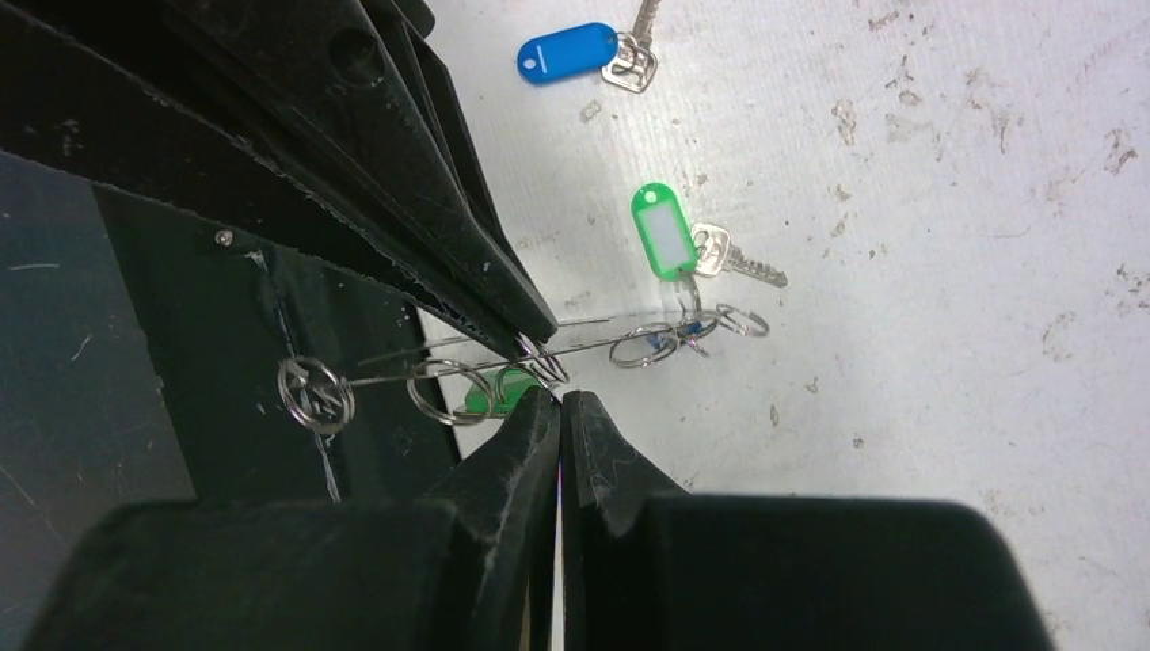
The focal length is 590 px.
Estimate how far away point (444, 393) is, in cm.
29.5
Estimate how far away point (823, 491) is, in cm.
29.6
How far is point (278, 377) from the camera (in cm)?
29.4
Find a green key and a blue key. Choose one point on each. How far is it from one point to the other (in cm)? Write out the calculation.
Green key: at (669, 244), depth ≈ 28.7 cm
Blue key: at (568, 53), depth ≈ 27.7 cm
Difference in the image plane ≈ 10.2 cm
Depth difference = 28.7 - 27.7 = 1.0 cm
Total distance = √(difference in the image plane² + depth difference²) = √(10.2² + 1.0²) = 10.2 cm
